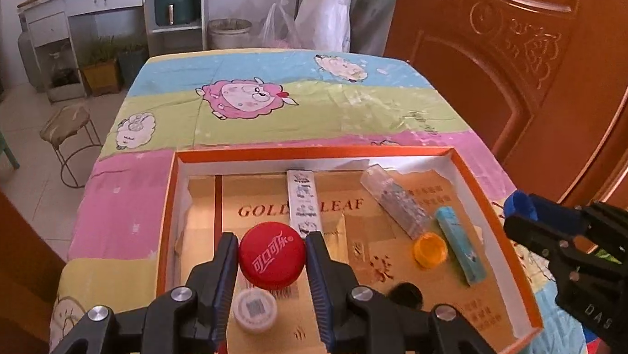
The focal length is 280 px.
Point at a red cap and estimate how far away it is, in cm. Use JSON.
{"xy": [271, 261], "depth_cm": 11.2}
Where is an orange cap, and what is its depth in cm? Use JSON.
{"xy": [428, 249], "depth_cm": 20.3}
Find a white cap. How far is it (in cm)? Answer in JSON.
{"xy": [254, 311], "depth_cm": 16.4}
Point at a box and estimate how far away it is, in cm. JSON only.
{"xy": [172, 205], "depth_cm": 20.9}
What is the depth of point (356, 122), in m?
0.346
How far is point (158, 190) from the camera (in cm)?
24.5
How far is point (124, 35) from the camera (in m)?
1.503
